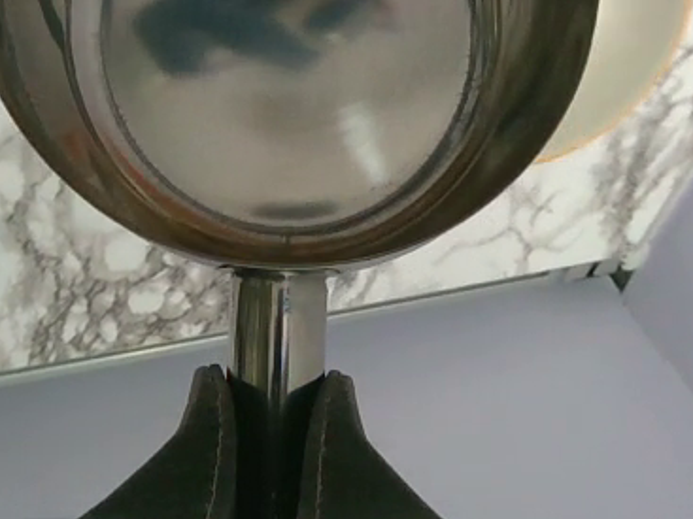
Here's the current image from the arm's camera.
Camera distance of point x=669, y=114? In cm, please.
45.9
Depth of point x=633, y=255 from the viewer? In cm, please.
59.6
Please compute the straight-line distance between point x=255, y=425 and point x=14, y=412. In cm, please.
41.4
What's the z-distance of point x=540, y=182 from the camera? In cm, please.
46.7
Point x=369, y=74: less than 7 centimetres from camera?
no
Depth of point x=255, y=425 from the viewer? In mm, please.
111
